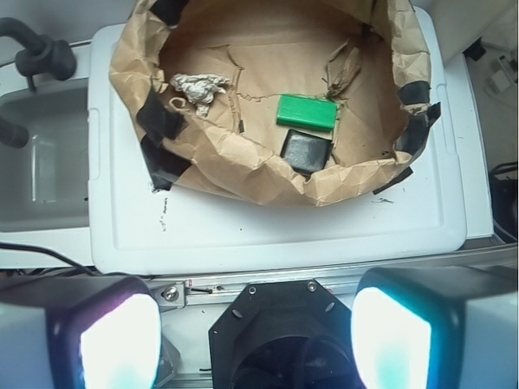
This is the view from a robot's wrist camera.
> Is the chip wider than what fits between fingers that open to 1.7 cm?
yes
> The black square at [306, 151] needs to end up where the chip at [307, 112] is; how far left/right, up/down and forward/back should it go by the camera's axes? A rough figure will do.
0 cm to the right, 4 cm up, 0 cm forward
